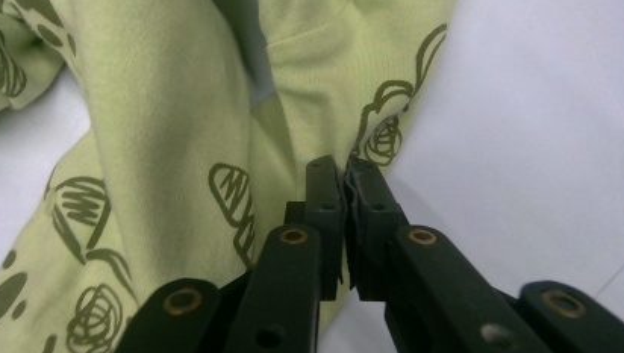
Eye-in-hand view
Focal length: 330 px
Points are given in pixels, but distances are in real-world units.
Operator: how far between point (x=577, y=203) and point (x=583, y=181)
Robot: 0.3 inches
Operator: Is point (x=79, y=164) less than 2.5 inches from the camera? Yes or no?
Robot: No
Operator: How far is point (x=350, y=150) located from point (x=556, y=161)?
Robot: 3.2 inches
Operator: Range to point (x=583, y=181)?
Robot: 4.7 inches
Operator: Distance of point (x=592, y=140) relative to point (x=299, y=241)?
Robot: 4.8 inches
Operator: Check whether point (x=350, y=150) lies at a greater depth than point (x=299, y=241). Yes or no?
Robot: Yes
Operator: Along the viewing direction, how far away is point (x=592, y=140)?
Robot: 4.7 inches
